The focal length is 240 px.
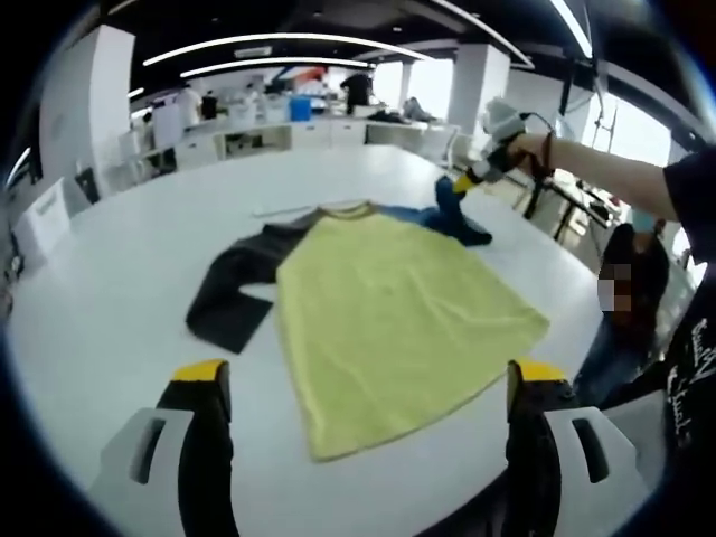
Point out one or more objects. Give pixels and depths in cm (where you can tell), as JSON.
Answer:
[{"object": "person", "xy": [627, 281]}, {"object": "round white table", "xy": [102, 324]}, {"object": "thin white strip", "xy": [281, 209], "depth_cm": 48.6}, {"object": "yellow T-shirt", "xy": [392, 302], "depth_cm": 31.0}, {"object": "blue sleeve", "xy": [453, 218], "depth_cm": 44.8}]

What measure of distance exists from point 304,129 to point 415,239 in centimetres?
211.6

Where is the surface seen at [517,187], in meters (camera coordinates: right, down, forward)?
(2.826, -1.424, 3.649)

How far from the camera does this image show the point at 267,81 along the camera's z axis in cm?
427.1

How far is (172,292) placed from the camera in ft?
0.887

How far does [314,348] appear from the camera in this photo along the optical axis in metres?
0.247

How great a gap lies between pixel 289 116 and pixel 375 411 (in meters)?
2.529

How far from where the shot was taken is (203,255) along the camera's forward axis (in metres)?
0.344

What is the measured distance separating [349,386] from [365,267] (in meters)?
0.185

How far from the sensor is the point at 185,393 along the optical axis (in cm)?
6.4

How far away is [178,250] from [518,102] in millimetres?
5159

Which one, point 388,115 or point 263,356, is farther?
point 388,115

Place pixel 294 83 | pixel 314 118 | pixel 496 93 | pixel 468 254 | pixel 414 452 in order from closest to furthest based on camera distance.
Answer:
pixel 414 452 → pixel 468 254 → pixel 314 118 → pixel 496 93 → pixel 294 83

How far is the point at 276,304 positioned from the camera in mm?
288

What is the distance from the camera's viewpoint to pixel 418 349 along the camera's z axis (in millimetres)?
258

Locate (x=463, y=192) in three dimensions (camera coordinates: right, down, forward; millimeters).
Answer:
(176, -127, 393)

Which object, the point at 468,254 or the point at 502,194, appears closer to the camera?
the point at 468,254

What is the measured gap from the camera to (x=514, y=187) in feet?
11.747
